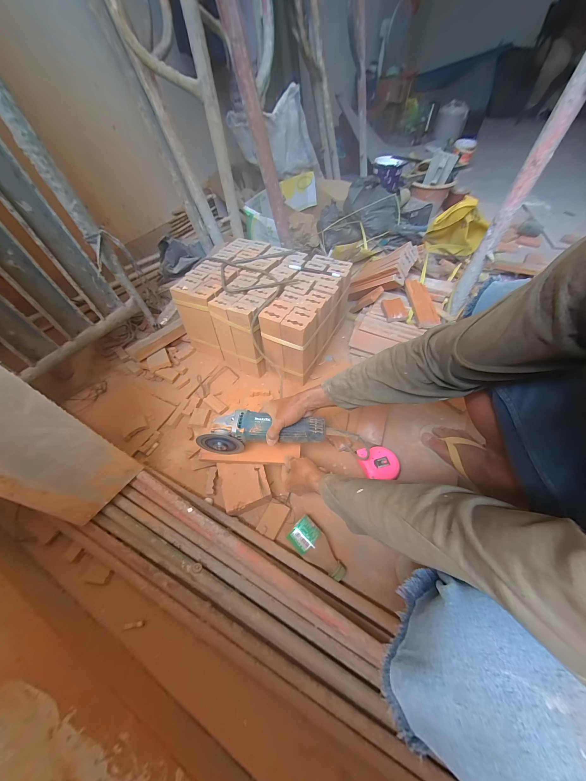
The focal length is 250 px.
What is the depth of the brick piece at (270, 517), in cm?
54.9
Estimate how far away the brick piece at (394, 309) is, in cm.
80.8
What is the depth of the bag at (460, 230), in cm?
98.2
